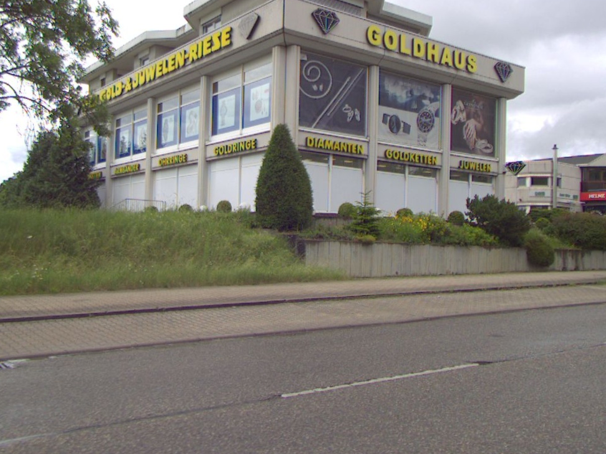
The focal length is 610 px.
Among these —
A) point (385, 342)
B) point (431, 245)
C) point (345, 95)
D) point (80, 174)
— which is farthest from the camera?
point (80, 174)

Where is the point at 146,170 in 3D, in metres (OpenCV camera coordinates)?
(-9.39, -3.23, 35.98)

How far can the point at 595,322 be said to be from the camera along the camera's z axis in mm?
11370

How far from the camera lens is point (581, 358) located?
7944mm

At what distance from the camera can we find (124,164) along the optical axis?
38.3 meters

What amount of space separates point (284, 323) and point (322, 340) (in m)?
1.55

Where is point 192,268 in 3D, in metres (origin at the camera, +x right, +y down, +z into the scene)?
(-2.84, 1.03, 15.52)

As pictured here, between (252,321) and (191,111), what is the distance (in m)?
24.3

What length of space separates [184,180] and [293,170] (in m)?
12.9

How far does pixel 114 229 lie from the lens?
17.7 m

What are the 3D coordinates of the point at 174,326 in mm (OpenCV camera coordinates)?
(-2059, 1529, 9670)

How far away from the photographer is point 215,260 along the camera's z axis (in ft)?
59.1

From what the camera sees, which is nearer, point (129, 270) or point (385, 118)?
point (129, 270)

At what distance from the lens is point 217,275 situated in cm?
1574

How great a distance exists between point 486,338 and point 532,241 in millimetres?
19813

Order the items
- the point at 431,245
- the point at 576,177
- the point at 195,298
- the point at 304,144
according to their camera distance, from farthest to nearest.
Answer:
the point at 576,177
the point at 304,144
the point at 431,245
the point at 195,298

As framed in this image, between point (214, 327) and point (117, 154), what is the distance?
3305cm

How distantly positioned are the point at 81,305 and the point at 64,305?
1.11ft

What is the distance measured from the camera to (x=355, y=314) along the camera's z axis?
11.9 metres

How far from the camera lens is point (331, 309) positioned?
1216 cm

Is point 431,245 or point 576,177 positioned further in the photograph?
point 576,177

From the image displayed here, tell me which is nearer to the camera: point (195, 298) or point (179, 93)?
point (195, 298)

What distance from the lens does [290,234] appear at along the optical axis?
2047 cm
